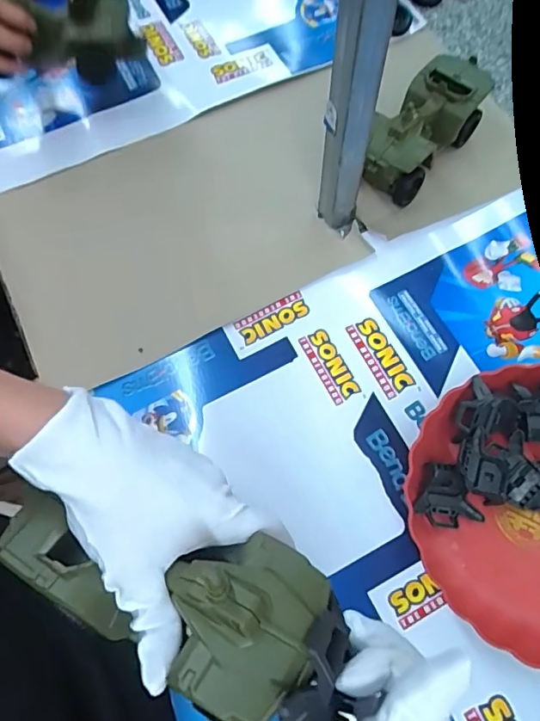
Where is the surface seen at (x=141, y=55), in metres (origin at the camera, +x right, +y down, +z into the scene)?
(-0.151, -0.359, 0.614)

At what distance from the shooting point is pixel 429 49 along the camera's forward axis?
69.2 centimetres

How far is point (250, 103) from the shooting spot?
0.66 m

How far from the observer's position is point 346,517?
487 mm

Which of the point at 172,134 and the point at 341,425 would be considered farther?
the point at 172,134

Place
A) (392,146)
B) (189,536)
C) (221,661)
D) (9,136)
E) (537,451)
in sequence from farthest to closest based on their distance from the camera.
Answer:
1. (9,136)
2. (392,146)
3. (537,451)
4. (189,536)
5. (221,661)

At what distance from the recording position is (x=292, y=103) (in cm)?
66.2

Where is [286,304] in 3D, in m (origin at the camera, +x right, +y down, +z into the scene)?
(0.018, -0.060, 0.553)

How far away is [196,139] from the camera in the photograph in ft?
2.19

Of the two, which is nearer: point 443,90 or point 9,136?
point 443,90

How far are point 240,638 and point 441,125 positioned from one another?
557 millimetres

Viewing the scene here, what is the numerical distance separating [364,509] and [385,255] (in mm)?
269

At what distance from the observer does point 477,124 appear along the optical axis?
2.034 ft

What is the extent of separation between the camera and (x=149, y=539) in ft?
0.83

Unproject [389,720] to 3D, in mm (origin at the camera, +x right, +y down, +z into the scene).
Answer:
(47, 140, 203)

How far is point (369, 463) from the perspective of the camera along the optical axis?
50.1cm

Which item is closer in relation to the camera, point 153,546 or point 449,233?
point 153,546

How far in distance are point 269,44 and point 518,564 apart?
2.228 ft

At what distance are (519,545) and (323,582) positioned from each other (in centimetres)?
28.9

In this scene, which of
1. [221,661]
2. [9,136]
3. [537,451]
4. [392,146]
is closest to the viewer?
[221,661]

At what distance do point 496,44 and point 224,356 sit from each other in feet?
1.82

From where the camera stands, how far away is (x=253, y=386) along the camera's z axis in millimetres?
529

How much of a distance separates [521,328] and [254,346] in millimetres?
277
